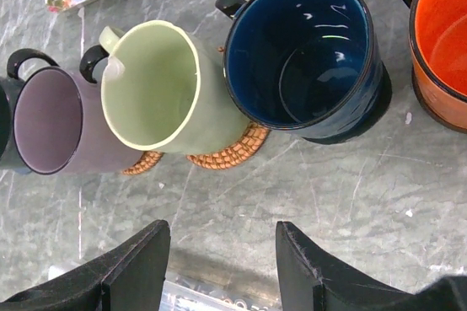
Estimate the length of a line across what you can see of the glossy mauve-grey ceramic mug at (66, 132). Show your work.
True size ~ 9.5 cm
Edge pixels: (31, 76), (92, 172)
Apparent size = sqrt((92 - 31)**2 + (172 - 76)**2) = 114 px
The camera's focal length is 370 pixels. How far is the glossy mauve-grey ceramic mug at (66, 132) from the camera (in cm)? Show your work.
Distance = focal length * true size / apparent size = 370 * 9.5 / 114 = 30.8 cm
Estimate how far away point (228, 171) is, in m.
0.328
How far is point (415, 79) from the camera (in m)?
0.253
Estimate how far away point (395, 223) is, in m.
0.265
